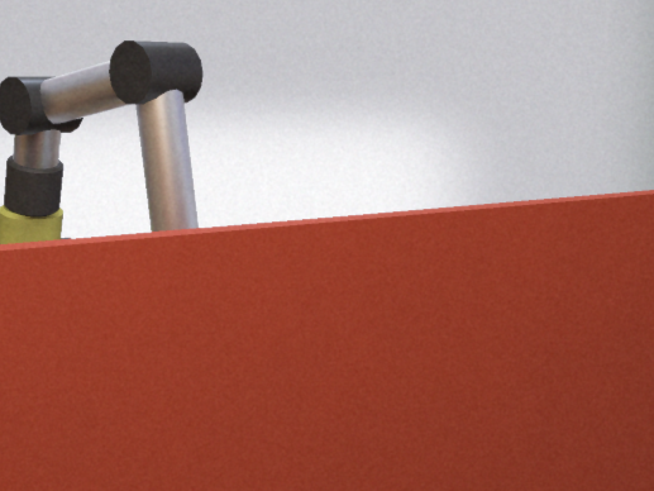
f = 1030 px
the spot at (x=119, y=99) depth (from camera): 114.4 centimeters
depth reading for the spot at (x=84, y=70): 117.2 centimeters
the spot at (x=37, y=208) z-depth: 125.6 centimeters
the spot at (x=25, y=200) depth value: 124.9 centimeters
camera depth of the spot at (x=316, y=459): 69.4 centimeters
